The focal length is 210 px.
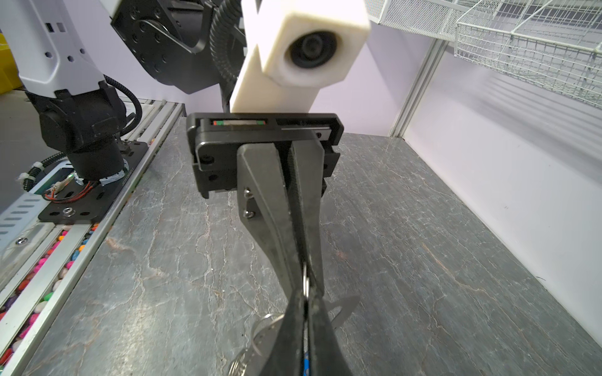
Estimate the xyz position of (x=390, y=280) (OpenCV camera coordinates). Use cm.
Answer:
(13.4, 14.4, 32.5)

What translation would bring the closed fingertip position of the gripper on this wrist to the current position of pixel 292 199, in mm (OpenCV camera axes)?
(-5, -41, 25)

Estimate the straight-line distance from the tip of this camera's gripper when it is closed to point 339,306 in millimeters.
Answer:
220

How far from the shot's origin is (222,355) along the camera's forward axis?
224mm

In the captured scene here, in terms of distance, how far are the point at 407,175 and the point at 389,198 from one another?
0.425 ft

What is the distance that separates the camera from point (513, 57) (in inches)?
13.27

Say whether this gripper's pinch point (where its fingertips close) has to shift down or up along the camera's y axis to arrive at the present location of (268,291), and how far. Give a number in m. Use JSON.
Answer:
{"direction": "down", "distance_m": 0.087}

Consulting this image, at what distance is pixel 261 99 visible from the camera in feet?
0.398

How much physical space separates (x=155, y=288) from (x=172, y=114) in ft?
1.512

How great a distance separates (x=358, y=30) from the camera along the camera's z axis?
0.076 meters

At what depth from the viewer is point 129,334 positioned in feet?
0.731

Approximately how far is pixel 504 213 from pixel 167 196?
68.4cm

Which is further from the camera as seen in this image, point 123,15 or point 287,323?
point 123,15

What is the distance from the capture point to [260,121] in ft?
0.420

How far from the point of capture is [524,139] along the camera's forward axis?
0.437 m

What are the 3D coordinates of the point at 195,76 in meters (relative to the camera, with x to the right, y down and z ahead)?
(-0.092, -0.083, 0.179)

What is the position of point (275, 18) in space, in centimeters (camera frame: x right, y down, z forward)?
(-0.9, -4.9, 6.8)

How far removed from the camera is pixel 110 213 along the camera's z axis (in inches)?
12.60

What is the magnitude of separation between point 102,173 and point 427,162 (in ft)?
2.554

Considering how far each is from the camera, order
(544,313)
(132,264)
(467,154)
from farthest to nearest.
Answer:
(467,154) > (544,313) > (132,264)

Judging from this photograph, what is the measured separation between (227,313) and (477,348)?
0.324 meters

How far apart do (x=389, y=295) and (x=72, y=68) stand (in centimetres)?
49.8

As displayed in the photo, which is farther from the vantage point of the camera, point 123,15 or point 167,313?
point 167,313

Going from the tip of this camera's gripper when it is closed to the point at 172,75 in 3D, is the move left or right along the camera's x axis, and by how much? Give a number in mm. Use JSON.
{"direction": "left", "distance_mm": 112}

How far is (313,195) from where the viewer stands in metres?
0.117

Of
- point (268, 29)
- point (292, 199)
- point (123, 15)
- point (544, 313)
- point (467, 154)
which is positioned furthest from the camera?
point (467, 154)
